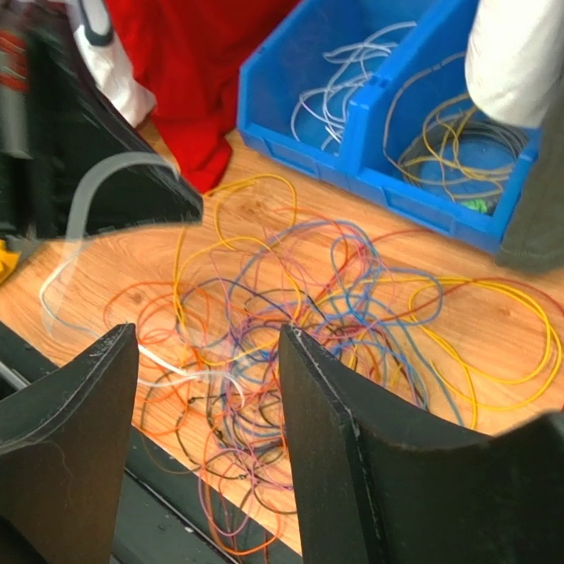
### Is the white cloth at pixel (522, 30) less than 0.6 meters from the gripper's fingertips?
yes

